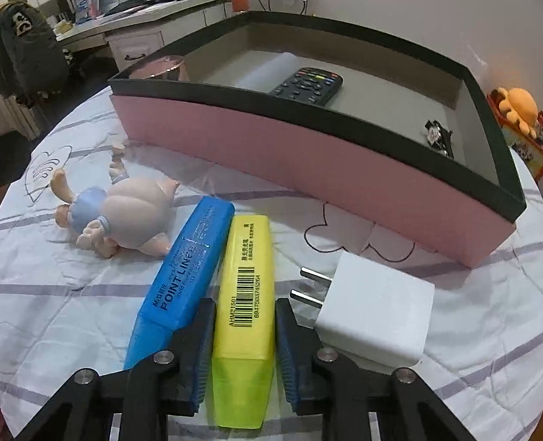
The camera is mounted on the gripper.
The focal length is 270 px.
Question: How far away from the viewer does the point at <121, 118> sit?
Answer: Around 18.3 cm.

Question: What's the 3D distance the point at <245, 205> to the point at <235, 154>?
Answer: Around 3.4 cm.

Question: Work out whether the point at <398, 107> or the point at <235, 154> is the more distant one.
Answer: The point at <398, 107>.

Question: Looking at this photo, what's the depth of the point at <245, 205>?
Answer: Around 15.6 cm.

Question: I need to know: is the point at <246, 169> over 40 cm from the camera?
Answer: No.

Question: Given the point at <306, 278> and the point at <390, 379>, return the one closer to the camera.
Answer: The point at <390, 379>.

